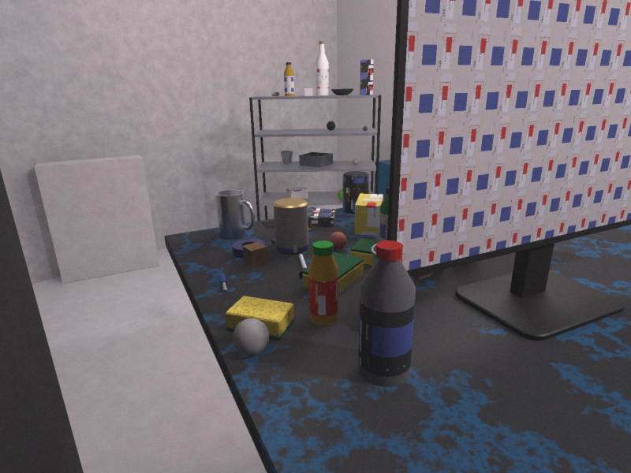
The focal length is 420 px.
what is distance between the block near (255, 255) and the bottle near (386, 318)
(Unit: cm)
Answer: 42.4 centimeters
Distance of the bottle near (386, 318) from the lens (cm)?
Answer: 46.9 centimeters
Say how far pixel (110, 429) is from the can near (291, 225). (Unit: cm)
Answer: 113.1 centimeters
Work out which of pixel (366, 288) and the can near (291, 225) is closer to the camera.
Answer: pixel (366, 288)
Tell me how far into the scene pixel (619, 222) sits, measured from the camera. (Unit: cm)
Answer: 71.9 centimeters
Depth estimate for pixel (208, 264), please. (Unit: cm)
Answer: 86.2 centimeters
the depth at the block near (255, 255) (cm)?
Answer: 83.7 centimeters
